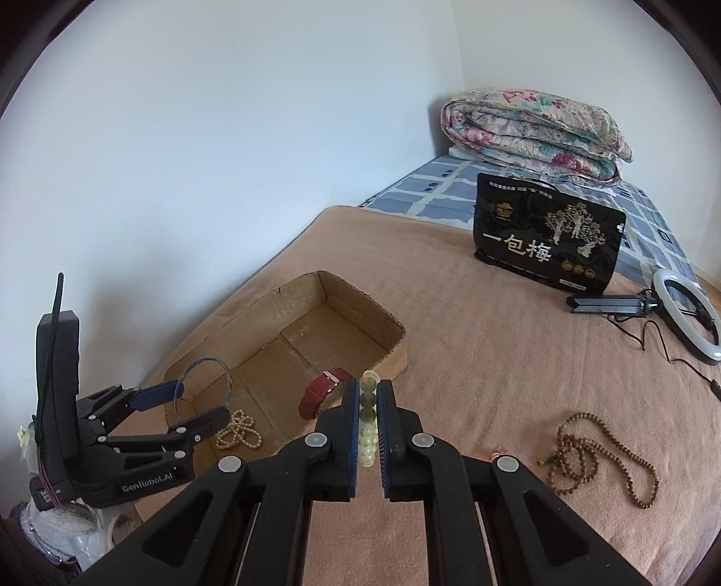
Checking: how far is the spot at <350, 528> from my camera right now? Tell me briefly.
Measured from the camera, the spot at <350, 528> is 7.6 in away.
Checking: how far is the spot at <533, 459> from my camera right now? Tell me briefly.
Measured from the camera, the spot at <533, 459> is 8.1 in away.
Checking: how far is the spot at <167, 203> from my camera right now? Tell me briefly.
Measured from the camera, the spot at <167, 203> is 12.5 in away.
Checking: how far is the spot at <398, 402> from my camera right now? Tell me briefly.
Measured from the camera, the spot at <398, 402> is 11.0 in away.
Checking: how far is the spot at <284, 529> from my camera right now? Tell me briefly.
Measured from the camera, the spot at <284, 529> is 1.7 in away.
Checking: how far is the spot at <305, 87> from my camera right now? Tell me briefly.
Measured from the camera, the spot at <305, 87> is 16.4 in away.
